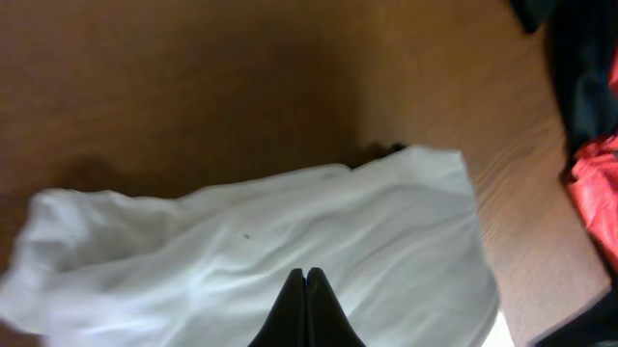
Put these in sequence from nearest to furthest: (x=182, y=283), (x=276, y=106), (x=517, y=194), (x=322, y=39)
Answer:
(x=182, y=283)
(x=276, y=106)
(x=322, y=39)
(x=517, y=194)

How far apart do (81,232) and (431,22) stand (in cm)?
28.9

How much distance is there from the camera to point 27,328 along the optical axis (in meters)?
0.115

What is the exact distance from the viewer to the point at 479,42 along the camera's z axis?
304 millimetres

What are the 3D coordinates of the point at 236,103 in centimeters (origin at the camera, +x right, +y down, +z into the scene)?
(-4.1, -3.9, 17.4)

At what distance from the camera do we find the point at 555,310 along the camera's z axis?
1.030ft

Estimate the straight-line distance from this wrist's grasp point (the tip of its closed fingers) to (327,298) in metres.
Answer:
0.023

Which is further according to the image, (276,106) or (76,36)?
(276,106)

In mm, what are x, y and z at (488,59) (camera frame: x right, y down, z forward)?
(177, -114, 308)

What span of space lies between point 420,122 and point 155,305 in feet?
0.701

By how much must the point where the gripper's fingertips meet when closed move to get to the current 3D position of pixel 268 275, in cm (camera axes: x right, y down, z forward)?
(-1.8, 1.4, 5.1)

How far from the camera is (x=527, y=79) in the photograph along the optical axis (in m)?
0.343

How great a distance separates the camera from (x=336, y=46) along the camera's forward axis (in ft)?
0.702

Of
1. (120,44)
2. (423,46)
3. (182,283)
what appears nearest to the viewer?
(182,283)

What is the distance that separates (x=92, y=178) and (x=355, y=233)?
4.87 inches

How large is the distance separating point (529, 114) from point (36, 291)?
0.418 m

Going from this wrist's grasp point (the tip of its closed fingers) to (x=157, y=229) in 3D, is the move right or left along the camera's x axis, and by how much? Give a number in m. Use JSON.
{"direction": "left", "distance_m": 0.064}

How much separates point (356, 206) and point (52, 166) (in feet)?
0.451

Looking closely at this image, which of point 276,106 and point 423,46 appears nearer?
point 276,106

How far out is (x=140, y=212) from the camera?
0.431ft

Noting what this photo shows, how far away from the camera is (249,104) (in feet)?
0.583

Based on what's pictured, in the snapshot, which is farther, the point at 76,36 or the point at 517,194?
the point at 517,194

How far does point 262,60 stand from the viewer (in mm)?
185

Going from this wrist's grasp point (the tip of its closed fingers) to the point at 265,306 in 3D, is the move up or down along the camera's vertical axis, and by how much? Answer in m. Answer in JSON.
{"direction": "down", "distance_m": 0.029}

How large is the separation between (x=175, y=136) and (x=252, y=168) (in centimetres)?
4.3

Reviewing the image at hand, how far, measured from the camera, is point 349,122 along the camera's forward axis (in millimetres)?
211

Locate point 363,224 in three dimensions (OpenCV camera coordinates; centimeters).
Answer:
(2.7, 2.6, 16.0)
